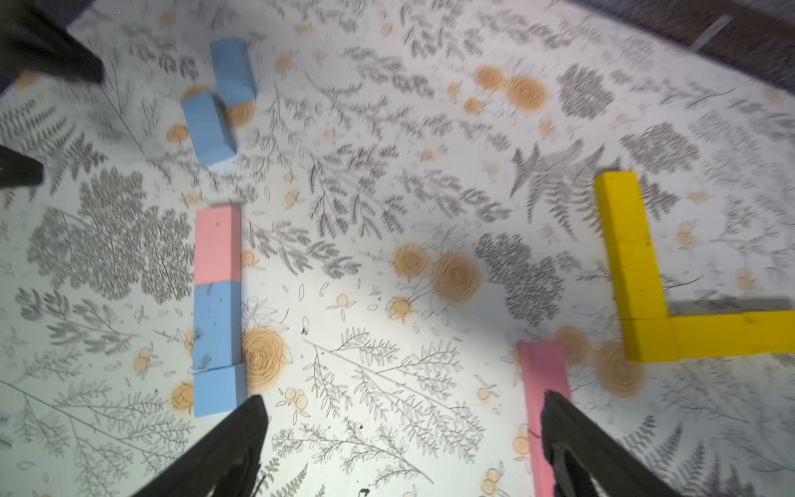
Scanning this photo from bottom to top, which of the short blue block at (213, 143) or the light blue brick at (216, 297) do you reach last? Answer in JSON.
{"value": "the short blue block"}
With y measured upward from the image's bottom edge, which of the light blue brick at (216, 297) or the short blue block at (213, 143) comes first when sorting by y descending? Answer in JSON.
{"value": "the short blue block"}
